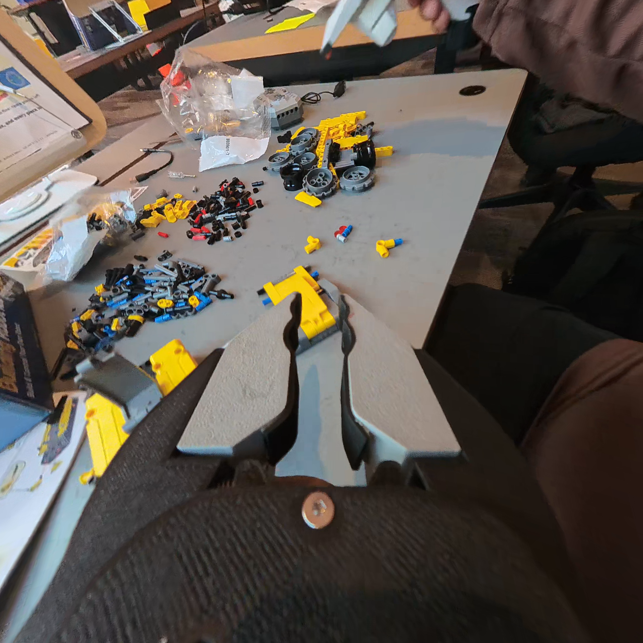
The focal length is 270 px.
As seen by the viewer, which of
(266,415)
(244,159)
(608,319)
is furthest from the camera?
(608,319)

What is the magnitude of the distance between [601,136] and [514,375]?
2.544ft

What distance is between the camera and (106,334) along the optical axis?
0.250 metres

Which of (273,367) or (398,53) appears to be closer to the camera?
(273,367)

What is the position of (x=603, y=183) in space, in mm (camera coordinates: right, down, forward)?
(979, -479, 937)

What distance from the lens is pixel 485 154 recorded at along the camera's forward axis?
11.94 inches

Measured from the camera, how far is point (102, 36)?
4.574 ft

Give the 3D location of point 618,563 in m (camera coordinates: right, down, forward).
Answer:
(0.137, 0.112, 0.125)

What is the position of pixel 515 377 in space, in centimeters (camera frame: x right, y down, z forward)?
(18.2, 5.3, 25.4)

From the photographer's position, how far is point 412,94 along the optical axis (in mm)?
432

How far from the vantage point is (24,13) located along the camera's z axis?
146.30 inches

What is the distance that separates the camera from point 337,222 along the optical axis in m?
0.288

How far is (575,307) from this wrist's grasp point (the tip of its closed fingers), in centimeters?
75.4

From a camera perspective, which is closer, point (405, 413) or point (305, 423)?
point (405, 413)

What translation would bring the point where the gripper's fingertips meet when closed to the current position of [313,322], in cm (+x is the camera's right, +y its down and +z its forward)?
(-0.6, 1.6, 4.6)

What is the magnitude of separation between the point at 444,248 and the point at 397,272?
4.8 cm

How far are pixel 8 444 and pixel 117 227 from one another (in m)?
0.239

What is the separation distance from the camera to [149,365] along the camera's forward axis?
0.197 metres

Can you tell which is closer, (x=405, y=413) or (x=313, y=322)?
(x=405, y=413)

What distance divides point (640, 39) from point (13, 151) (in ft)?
2.244

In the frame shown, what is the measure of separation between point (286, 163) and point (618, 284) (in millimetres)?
700

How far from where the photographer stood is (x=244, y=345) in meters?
0.095

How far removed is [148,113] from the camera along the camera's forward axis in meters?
3.144

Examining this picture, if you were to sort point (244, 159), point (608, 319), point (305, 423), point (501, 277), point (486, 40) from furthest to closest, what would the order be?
point (501, 277) → point (608, 319) → point (244, 159) → point (486, 40) → point (305, 423)

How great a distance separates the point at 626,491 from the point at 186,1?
4954mm

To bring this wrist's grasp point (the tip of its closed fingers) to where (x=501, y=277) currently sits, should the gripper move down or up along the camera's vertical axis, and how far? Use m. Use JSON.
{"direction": "up", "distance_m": 0.147}

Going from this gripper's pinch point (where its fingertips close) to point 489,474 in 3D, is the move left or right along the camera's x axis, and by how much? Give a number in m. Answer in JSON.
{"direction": "right", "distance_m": 0.037}
